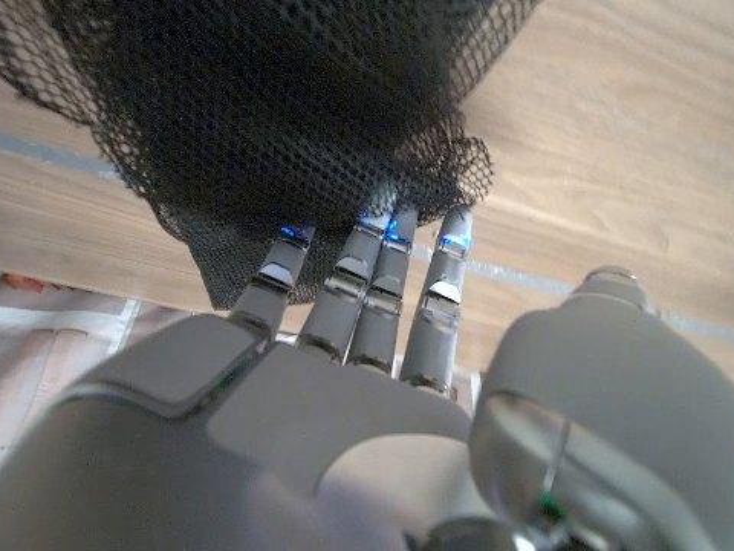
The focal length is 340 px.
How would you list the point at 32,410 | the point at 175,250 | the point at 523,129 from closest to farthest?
the point at 523,129 → the point at 175,250 → the point at 32,410

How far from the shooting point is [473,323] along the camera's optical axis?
0.378 m

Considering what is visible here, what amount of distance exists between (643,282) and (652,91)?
17.8cm

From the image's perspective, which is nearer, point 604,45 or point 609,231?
point 604,45

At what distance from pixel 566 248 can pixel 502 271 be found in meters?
0.053

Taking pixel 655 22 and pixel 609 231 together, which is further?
pixel 609 231

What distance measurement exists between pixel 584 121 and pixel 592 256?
122 mm

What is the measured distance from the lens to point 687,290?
0.272m

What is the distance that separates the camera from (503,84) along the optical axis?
0.162m

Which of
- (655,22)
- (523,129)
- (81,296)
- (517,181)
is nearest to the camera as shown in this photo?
(655,22)

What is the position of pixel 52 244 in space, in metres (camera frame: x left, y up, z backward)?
(0.319, 0.029, -0.367)

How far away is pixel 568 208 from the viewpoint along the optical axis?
0.217 metres

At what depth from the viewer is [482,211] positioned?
0.233 meters

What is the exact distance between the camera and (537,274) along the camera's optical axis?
11.21 inches

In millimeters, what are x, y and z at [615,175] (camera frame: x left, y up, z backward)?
(-145, 54, -192)

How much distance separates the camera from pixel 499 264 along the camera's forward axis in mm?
282

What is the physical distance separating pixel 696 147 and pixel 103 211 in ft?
1.377

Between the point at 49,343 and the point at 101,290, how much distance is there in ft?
0.274

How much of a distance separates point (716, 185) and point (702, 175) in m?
0.015

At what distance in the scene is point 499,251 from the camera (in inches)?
10.55

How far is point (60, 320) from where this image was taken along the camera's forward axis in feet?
1.478

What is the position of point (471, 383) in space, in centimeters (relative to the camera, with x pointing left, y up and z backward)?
(-16.7, -15.8, -52.4)
